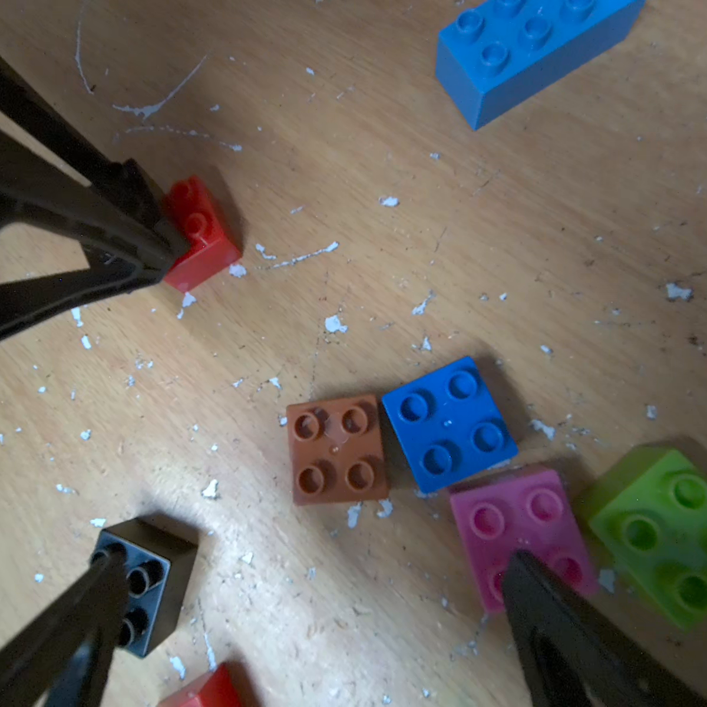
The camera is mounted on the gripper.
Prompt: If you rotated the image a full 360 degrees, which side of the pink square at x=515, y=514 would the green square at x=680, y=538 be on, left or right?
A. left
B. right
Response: B

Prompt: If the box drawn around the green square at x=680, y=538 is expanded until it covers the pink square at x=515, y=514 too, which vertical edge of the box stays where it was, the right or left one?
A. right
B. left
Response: A

